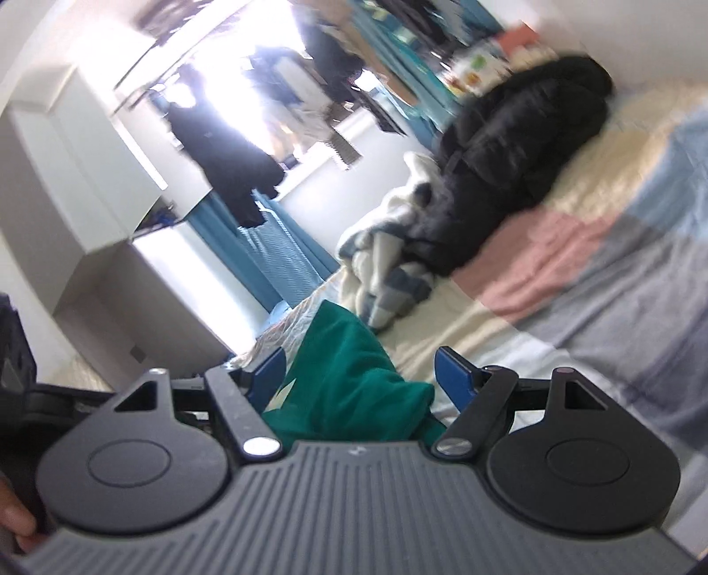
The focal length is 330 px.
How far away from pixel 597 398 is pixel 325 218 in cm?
237.3

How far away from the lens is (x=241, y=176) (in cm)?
142.0

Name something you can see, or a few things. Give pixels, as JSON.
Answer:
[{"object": "green garment", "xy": [349, 371]}]

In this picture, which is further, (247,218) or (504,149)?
(247,218)

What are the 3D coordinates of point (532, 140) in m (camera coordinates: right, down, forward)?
(0.293, -0.232, 0.474)

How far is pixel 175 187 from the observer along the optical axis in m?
2.050

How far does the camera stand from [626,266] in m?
0.256

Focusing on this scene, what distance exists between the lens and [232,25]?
131.3 cm

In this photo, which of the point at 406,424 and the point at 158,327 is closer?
the point at 406,424

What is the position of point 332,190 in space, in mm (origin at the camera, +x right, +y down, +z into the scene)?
(-202, -620, 2327)

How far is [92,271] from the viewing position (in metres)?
1.219

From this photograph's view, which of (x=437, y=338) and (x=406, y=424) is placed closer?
(x=406, y=424)

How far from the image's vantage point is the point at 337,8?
1155 mm

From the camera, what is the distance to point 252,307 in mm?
2211

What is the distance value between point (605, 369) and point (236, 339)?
71.48 inches

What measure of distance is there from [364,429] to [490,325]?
0.176 meters

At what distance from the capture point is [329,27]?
1.196m

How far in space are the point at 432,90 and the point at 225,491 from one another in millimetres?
1642
